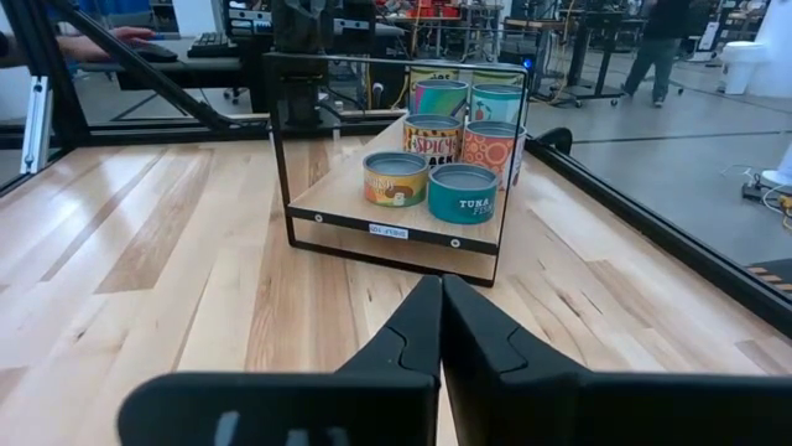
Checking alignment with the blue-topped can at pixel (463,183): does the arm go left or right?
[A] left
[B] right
B
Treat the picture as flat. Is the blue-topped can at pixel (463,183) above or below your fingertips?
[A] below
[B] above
B
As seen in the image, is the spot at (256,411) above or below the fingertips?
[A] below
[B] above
A
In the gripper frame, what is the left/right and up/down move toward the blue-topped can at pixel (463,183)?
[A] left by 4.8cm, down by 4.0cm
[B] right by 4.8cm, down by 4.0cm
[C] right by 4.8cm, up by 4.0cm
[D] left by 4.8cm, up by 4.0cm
B
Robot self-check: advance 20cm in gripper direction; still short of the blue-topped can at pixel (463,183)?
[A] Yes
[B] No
A
